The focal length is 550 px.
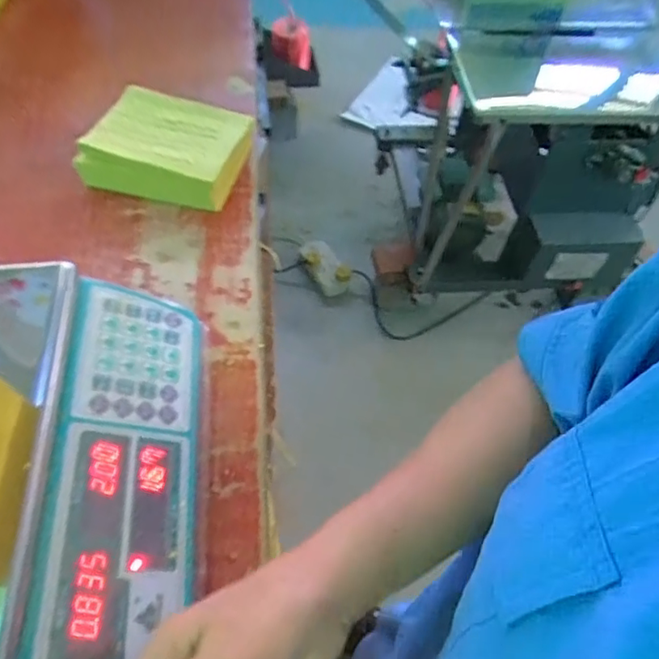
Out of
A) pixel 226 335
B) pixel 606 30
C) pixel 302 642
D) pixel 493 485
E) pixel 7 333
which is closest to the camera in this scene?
pixel 302 642

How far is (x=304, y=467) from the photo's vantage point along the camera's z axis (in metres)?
1.397

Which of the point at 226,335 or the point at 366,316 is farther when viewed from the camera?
the point at 366,316

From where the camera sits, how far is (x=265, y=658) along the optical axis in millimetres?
241

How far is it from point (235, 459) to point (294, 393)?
3.497ft

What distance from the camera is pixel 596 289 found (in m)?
1.516

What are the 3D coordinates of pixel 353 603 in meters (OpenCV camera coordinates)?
(0.013, 0.143, 0.282)

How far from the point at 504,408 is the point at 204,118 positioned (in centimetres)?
45.5

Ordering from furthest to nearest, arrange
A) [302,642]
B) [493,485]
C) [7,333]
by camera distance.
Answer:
[7,333]
[493,485]
[302,642]

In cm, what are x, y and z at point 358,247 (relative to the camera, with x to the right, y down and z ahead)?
(8.4, -24.1, 160.6)

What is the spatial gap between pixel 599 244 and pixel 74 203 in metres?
1.225

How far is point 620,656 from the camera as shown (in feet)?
0.607

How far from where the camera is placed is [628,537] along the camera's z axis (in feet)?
0.672

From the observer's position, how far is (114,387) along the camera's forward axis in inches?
16.14

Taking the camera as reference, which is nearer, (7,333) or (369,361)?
(7,333)

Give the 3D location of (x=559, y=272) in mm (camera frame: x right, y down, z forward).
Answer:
(590, -145, 1423)

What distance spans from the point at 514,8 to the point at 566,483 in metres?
1.324

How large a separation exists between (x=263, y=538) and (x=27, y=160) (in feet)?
1.694

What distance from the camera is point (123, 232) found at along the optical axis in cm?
57.9

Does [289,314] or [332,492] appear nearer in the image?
[332,492]

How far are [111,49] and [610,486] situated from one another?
1.050 metres

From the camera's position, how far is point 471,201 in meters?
1.384

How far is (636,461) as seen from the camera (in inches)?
8.52
